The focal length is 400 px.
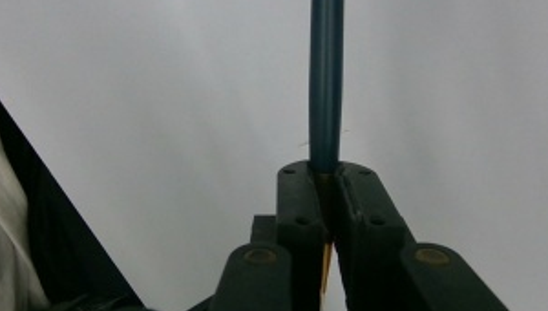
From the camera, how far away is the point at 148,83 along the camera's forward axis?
180 millimetres

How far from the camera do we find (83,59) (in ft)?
0.591

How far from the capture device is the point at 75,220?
0.278 meters

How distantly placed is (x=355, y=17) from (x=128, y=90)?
0.104 m

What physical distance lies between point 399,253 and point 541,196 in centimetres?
14.6

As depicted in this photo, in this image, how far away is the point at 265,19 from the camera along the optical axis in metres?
0.167

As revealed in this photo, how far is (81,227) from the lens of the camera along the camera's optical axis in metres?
0.281

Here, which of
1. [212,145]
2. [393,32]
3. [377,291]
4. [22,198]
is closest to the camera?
[377,291]

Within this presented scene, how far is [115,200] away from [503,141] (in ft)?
0.603

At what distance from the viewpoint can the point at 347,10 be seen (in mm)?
163

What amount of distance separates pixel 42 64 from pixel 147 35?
51 mm

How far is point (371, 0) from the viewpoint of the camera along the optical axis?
0.161 meters

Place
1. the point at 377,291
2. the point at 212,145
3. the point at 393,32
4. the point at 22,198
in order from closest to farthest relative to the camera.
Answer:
the point at 377,291, the point at 393,32, the point at 212,145, the point at 22,198

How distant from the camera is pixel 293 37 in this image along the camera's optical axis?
16.8 centimetres

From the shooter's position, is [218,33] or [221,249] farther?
[221,249]

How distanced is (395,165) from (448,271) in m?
0.120

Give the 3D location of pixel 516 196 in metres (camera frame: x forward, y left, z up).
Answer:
(0.178, -0.112, -0.019)

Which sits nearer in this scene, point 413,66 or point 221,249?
point 413,66

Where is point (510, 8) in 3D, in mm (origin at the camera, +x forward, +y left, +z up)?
(156, -94, 59)

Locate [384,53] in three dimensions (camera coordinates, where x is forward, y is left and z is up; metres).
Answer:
(0.166, -0.046, 0.042)

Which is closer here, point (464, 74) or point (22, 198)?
point (464, 74)

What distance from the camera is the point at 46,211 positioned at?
278mm

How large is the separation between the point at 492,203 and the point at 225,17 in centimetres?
14.6
